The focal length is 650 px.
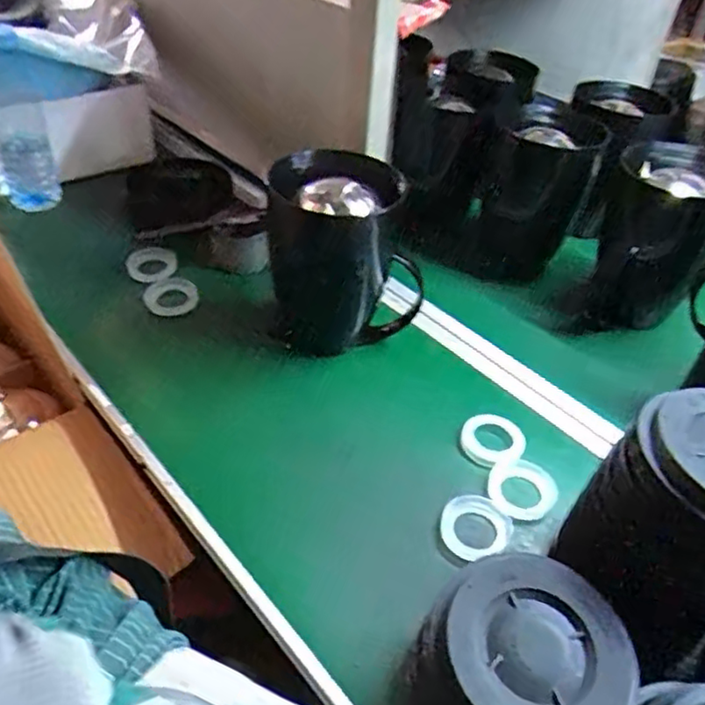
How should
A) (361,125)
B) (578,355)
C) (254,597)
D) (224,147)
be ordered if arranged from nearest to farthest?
1. (254,597)
2. (361,125)
3. (578,355)
4. (224,147)

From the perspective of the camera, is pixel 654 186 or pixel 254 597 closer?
pixel 254 597

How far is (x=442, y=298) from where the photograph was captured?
848 millimetres

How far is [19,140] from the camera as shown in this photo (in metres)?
0.85

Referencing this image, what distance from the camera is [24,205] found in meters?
0.91

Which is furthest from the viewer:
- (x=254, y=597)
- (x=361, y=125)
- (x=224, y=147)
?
(x=224, y=147)

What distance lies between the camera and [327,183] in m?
0.62

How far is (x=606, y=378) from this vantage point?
769mm

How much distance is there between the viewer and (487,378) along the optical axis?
69.5 centimetres

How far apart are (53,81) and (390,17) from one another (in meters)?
0.49

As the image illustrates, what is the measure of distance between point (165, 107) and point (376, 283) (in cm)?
60.2

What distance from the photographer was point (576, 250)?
35.48 inches

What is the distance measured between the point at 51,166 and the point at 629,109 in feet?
2.61

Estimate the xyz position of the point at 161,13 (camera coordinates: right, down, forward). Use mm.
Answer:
(-312, -555, 1059)

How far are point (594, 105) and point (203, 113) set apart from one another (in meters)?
0.58

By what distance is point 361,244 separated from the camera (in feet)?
2.27

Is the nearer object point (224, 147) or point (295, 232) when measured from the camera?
point (295, 232)

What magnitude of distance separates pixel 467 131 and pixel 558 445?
0.42 meters

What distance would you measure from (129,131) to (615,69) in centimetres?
71.6

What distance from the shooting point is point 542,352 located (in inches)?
31.45

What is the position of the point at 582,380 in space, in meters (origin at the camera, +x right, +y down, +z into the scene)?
(0.279, 0.035, 0.784)

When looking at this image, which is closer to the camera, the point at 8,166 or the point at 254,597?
the point at 254,597

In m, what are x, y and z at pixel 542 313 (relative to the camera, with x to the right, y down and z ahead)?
(0.231, -0.047, 0.786)
